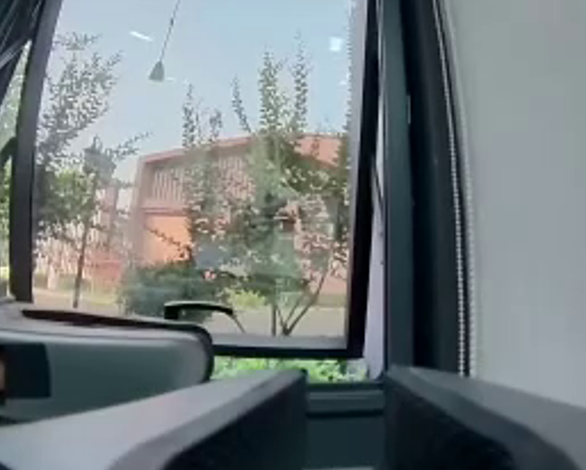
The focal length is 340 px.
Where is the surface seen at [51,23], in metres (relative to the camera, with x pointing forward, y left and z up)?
(0.574, 0.514, 0.413)

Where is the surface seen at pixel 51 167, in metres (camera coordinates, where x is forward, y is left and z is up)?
(0.608, 0.472, 0.119)

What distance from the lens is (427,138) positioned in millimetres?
381

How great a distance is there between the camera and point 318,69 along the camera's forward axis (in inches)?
23.29

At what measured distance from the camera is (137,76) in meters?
0.59

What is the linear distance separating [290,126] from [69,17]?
1.743 feet

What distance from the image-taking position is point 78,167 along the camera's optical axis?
23.89 inches

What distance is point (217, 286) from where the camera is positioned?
2.016ft

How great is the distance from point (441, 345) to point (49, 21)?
0.89 meters

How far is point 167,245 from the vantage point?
61.2 cm

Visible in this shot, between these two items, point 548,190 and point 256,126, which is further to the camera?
point 256,126

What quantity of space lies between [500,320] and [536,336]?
0.06 metres

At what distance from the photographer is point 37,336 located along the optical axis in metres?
0.11

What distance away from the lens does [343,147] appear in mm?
600

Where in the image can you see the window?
(215, 158)

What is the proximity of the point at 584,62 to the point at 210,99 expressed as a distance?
57.0cm

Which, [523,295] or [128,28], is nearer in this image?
[523,295]

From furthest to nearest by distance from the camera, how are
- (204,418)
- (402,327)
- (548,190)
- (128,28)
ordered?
(128,28) → (402,327) → (548,190) → (204,418)
